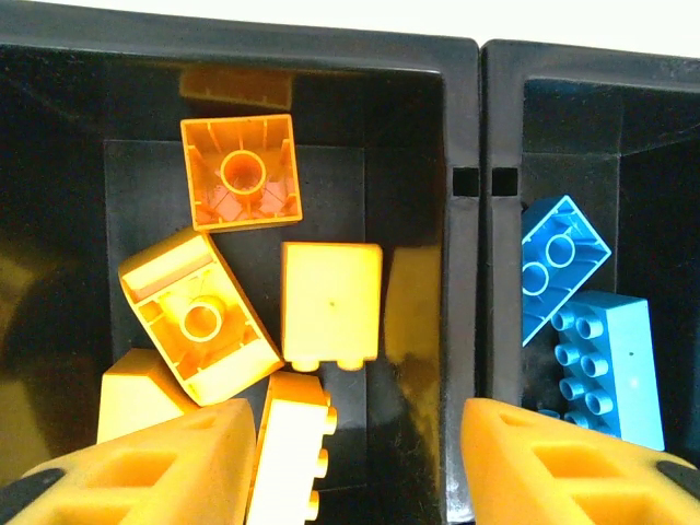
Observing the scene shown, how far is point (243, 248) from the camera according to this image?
16.8cm

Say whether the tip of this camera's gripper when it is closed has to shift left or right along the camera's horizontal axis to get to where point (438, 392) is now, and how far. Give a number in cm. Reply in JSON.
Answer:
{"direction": "right", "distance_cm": 2.1}

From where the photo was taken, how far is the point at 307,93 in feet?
0.373

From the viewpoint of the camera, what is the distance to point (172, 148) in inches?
6.31

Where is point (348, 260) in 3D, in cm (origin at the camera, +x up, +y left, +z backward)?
(0.0, 0.1, -14.8)

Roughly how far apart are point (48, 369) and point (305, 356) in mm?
74

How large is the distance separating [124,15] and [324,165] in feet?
0.302

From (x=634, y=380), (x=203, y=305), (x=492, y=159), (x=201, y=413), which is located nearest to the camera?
(x=201, y=413)

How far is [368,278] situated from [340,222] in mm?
35

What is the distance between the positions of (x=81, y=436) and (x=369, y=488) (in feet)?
0.364

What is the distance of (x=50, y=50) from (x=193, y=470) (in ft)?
0.283

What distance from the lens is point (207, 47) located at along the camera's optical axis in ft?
0.300

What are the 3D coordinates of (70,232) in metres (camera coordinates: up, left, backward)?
(0.009, 0.087, -0.132)

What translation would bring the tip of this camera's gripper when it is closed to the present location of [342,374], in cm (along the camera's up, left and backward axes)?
(-1.2, 0.5, -8.5)

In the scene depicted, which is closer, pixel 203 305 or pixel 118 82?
pixel 118 82

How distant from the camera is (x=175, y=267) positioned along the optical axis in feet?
0.472

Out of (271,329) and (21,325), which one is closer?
(21,325)

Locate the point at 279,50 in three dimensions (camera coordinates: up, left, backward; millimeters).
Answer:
(47, 16, -95)

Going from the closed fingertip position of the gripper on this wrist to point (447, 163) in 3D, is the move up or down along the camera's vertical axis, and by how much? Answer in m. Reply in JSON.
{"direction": "up", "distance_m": 0.058}

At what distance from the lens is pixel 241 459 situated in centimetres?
8.6

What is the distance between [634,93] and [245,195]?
113mm

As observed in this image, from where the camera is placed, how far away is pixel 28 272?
110mm

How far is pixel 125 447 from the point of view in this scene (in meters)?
0.071

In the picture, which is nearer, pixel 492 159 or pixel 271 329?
pixel 492 159

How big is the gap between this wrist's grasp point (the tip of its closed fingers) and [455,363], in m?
0.029

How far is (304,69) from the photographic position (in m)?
0.098

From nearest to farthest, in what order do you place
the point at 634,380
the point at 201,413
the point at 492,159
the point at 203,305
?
the point at 201,413, the point at 492,159, the point at 203,305, the point at 634,380
